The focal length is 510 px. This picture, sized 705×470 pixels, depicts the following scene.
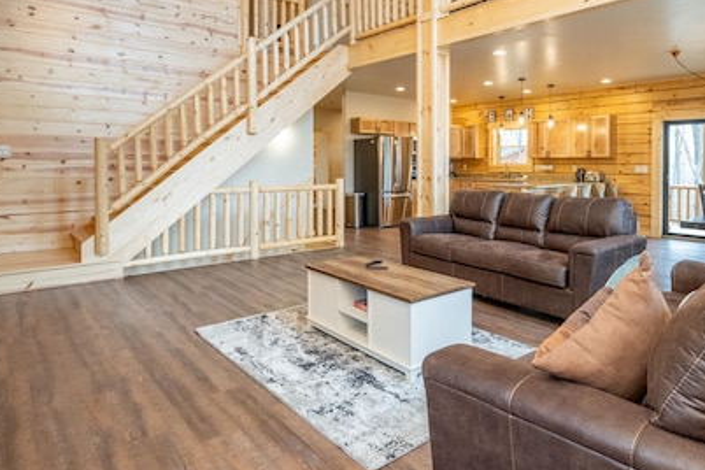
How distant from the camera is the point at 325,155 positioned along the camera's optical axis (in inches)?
400

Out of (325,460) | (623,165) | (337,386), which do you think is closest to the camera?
(325,460)

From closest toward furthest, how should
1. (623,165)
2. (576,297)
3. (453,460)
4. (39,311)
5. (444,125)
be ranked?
(453,460) → (576,297) → (39,311) → (444,125) → (623,165)

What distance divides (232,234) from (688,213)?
7.05 m

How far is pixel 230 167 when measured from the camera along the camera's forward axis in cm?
598

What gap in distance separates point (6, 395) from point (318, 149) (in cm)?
782

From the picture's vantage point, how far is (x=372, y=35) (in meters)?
6.52

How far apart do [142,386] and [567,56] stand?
5.71 meters

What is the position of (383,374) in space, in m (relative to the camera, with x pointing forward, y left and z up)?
(2.93, -0.19, -0.79)

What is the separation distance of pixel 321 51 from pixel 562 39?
10.3 feet

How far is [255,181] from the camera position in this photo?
249 inches

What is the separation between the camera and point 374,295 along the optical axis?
3.08m

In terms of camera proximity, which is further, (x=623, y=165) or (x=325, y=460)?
(x=623, y=165)

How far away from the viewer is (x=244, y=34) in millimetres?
7283

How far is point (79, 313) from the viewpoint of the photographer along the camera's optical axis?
4.36m

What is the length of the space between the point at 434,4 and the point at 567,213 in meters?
2.77

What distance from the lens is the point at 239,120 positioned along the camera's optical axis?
6.24 metres

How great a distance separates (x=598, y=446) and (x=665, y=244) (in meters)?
7.17

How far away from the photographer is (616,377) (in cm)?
121

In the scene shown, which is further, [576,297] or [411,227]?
[411,227]

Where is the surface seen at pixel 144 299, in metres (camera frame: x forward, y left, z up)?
(4.72, 1.78, -0.55)

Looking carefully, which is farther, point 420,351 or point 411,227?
point 411,227

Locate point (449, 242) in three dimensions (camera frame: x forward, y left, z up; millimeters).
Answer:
(4532, -890, -67)
